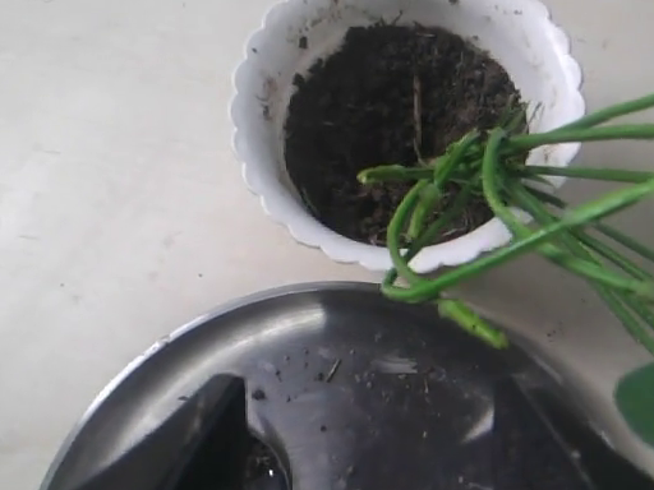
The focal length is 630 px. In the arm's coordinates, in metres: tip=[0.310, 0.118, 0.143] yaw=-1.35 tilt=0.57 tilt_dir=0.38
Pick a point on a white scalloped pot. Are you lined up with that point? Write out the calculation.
White scalloped pot: pixel (259, 114)
Spot straight below the gripper: (401, 399)
Offset right in the image ≈ -0.047 m
Offset up in the image ≈ 0.098 m
Image right, in the arm's axes = (cos(yaw), sin(yaw)) = (cos(-1.35), sin(-1.35)) = (0.219, -0.976)
Image up, in the arm's axes = (-sin(yaw), cos(yaw)) = (0.976, 0.219)
Move = offset right · image right + offset up · image up = -0.047 · (0.219, -0.976) + 0.098 · (0.976, 0.219) = (0.085, 0.067) m
Target = tip + move = (0.310, 0.118) + (0.085, 0.067) = (0.395, 0.185) m
Distance to move = √(0.085² + 0.067²) = 0.108 m
Lined up (within 0.02 m)? 0.108 ≥ 0.02, so no
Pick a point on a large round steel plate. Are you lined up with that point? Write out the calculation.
Large round steel plate: pixel (390, 342)
Spot straight below the gripper: (401, 399)
Offset right in the image ≈ -0.005 m
Offset up in the image ≈ 0.024 m
Image right, in the arm's axes = (cos(yaw), sin(yaw)) = (cos(-1.35), sin(-1.35)) = (0.219, -0.976)
Image up, in the arm's axes = (-sin(yaw), cos(yaw)) = (0.976, 0.219)
Move = offset right · image right + offset up · image up = -0.005 · (0.219, -0.976) + 0.024 · (0.976, 0.219) = (0.022, 0.010) m
Target = tip + move = (0.310, 0.118) + (0.022, 0.010) = (0.332, 0.128) m
Distance to move = √(0.022² + 0.010²) = 0.024 m
Lined up (within 0.02 m)? 0.024 ≥ 0.02, so no
